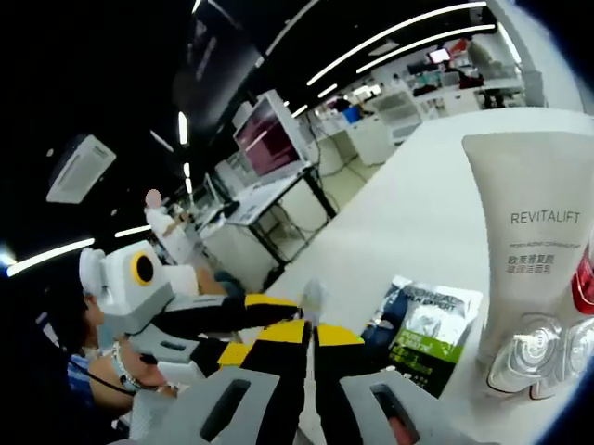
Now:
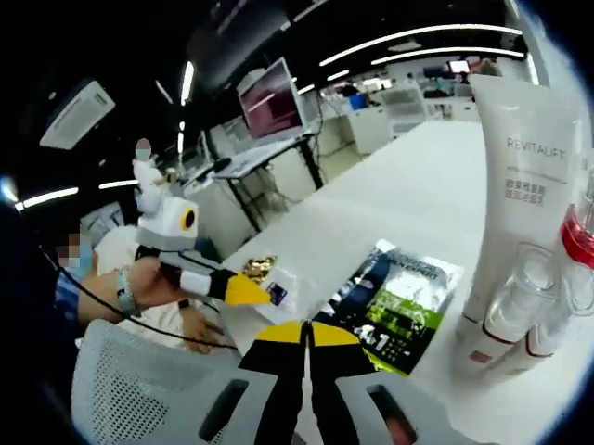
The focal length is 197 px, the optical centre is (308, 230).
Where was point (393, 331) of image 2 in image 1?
[416, 369]
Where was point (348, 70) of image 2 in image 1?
[336, 84]
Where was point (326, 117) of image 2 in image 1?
[326, 134]
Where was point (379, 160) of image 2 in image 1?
[384, 179]
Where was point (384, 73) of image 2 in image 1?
[371, 79]
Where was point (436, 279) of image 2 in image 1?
[454, 310]
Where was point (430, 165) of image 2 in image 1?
[435, 175]
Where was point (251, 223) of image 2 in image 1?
[272, 255]
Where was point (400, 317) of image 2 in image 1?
[421, 355]
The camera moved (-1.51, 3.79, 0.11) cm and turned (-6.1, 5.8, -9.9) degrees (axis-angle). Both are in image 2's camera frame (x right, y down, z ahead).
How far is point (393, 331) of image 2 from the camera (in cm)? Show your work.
Same point in image 1: (416, 369)
Lens distortion: too large to triangulate
Depth by eye: about 15.2 cm
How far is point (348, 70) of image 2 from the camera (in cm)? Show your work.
Same point in image 1: (336, 84)
Lens distortion: too large to triangulate
Depth by eye: about 349.2 cm
